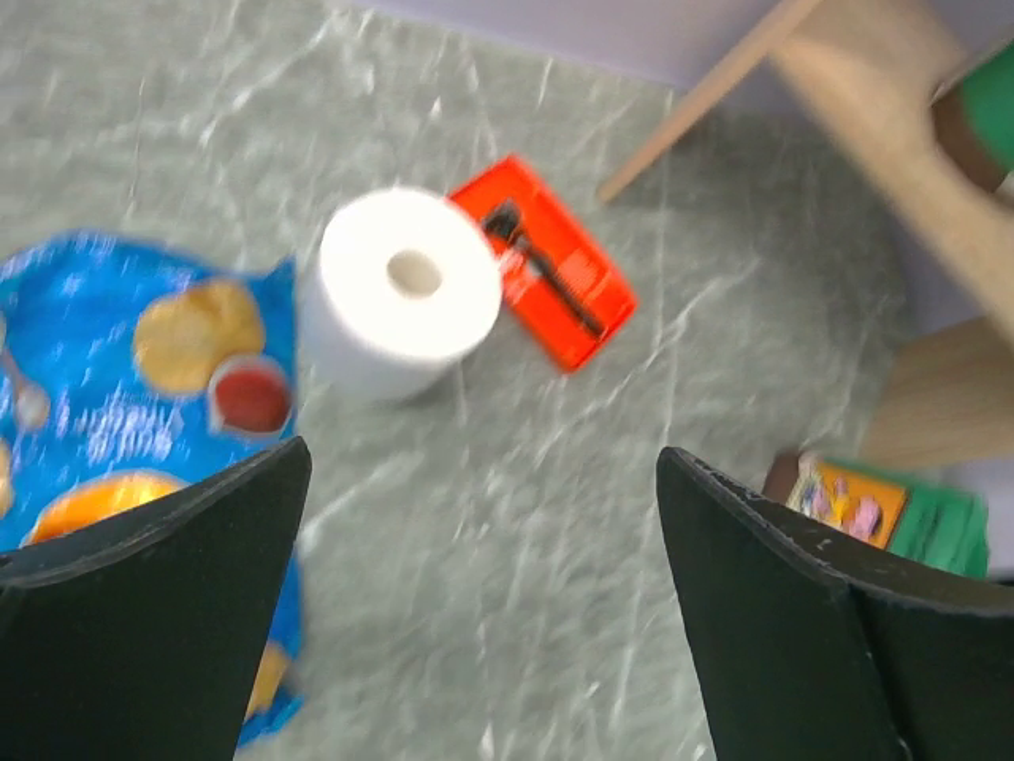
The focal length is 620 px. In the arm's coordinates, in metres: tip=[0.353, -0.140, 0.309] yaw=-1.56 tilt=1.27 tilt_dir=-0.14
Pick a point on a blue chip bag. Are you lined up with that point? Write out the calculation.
Blue chip bag: pixel (149, 360)
Where the gripper would land if lowered straight down: (300, 552)
Gap right in the image ~ -0.102 m
Gap up in the image ~ 0.097 m
Image right, in the arm's axes = (cos(yaw), sin(yaw)) = (cos(-1.56), sin(-1.56)) = (0.011, -1.000)
Image up, in the arm's axes = (-sin(yaw), cos(yaw)) = (1.000, 0.011)
Move = gap right * image right + gap up * image up = -0.102 * (0.011, -1.000) + 0.097 * (1.000, 0.011) = (0.096, 0.103) m
Goal = tip + move = (0.353, -0.140) + (0.096, 0.103) = (0.449, -0.037) m
Length of the move = sqrt(0.096**2 + 0.103**2) = 0.141 m
Lined up (within 0.02 m)? 0.141 >= 0.02, so no
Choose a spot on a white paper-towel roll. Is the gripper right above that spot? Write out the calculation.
White paper-towel roll: pixel (403, 294)
Where the gripper would land if lowered straight down: (300, 552)
Gap right in the image ~ 0.026 m
Gap up in the image ~ 0.140 m
Image right, in the arm's axes = (cos(yaw), sin(yaw)) = (cos(-1.56), sin(-1.56)) = (0.011, -1.000)
Image up, in the arm's axes = (-sin(yaw), cos(yaw)) = (1.000, 0.011)
Move = gap right * image right + gap up * image up = 0.026 * (0.011, -1.000) + 0.140 * (1.000, 0.011) = (0.140, -0.024) m
Goal = tip + move = (0.353, -0.140) + (0.140, -0.024) = (0.493, -0.164) m
Length of the move = sqrt(0.140**2 + (-0.024)**2) = 0.142 m
Lined up (within 0.02 m)? 0.142 >= 0.02, so no
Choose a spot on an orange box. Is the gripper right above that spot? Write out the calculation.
Orange box: pixel (544, 249)
Where the gripper would land if lowered straight down: (300, 552)
Gap right in the image ~ 0.165 m
Gap up in the image ~ 0.255 m
Image right, in the arm's axes = (cos(yaw), sin(yaw)) = (cos(-1.56), sin(-1.56)) = (0.011, -1.000)
Image up, in the arm's axes = (-sin(yaw), cos(yaw)) = (1.000, 0.011)
Move = gap right * image right + gap up * image up = 0.165 * (0.011, -1.000) + 0.255 * (1.000, 0.011) = (0.257, -0.162) m
Goal = tip + move = (0.353, -0.140) + (0.257, -0.162) = (0.610, -0.302) m
Length of the move = sqrt(0.257**2 + (-0.162)**2) = 0.304 m
Lined up (within 0.02 m)? 0.304 >= 0.02, so no
